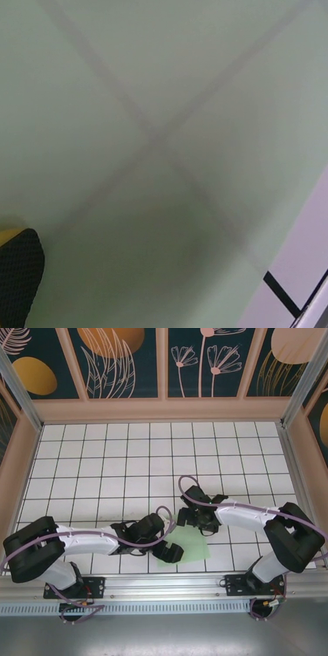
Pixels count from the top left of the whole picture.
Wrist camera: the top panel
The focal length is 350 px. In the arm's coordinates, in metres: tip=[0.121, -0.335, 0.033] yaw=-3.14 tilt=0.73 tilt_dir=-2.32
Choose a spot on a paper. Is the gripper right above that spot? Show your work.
Paper: at (141, 66)
Where the gripper would land: (165, 225)
Offset right in the picture ~ -0.009 m
Offset up in the picture ~ 0.053 m
Picture right, in the arm's axes = (cos(yaw), sin(yaw)) = (cos(-3.14), sin(-3.14)) = (-1.000, -0.002)
Picture up, in the arm's axes = (-sin(yaw), cos(yaw)) = (0.002, -1.000)
Move = offset right * picture right + offset up * picture up = -0.009 * (-1.000, -0.002) + 0.053 * (0.002, -1.000) = (0.009, -0.053) m
New position = tip + move = (0.121, -0.335) + (0.009, -0.053) = (0.130, -0.388) m
Distance to move = sqrt(0.009**2 + (-0.053)**2) = 0.054 m
Lined up (within 0.02 m)? 0.054 >= 0.02, so no
